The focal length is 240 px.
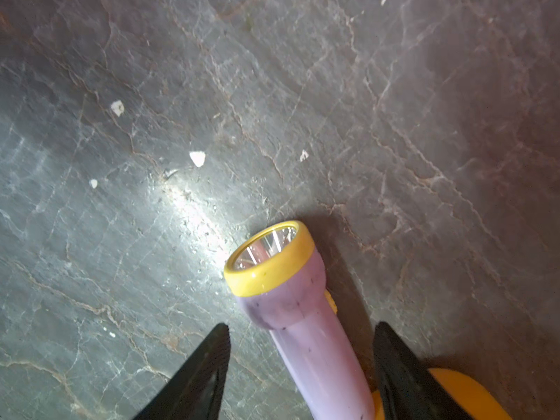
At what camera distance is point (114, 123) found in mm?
136

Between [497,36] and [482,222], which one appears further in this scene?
[482,222]

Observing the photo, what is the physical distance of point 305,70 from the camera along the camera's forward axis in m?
0.121

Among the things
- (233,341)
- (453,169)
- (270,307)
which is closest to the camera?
(270,307)

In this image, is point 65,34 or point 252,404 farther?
point 252,404

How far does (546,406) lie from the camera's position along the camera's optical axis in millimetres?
153

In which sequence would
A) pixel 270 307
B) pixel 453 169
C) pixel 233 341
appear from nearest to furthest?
pixel 270 307 < pixel 453 169 < pixel 233 341

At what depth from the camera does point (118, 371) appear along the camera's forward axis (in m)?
0.176

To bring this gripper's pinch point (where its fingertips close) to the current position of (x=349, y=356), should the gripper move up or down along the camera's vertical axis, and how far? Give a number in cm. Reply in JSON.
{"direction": "down", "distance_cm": 2.3}

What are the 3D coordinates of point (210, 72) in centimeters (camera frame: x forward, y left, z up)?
(12.5, 3.6, 6.7)

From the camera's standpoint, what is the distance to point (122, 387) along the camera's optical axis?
0.586ft

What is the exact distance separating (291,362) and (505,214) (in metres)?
0.144

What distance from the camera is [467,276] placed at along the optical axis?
0.137m

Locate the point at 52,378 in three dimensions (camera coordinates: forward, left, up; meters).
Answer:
(0.181, 0.159, -0.111)

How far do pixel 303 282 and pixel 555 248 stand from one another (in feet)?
0.515

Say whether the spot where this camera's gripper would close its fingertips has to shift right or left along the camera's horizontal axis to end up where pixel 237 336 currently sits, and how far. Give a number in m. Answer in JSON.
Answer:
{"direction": "left", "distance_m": 0.036}

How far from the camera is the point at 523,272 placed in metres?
0.133

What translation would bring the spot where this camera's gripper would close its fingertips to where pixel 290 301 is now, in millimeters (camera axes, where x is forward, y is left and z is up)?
(5, 3, 13)

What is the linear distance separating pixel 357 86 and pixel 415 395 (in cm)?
12.2

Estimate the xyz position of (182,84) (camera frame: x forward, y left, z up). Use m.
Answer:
(0.128, 0.051, 0.062)

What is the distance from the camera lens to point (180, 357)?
0.169 metres

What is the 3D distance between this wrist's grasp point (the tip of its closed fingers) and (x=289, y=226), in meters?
0.052

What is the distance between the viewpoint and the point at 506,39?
0.354 ft

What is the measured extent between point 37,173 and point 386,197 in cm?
20.2

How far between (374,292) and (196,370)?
0.111m

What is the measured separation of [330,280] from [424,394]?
3.43 inches
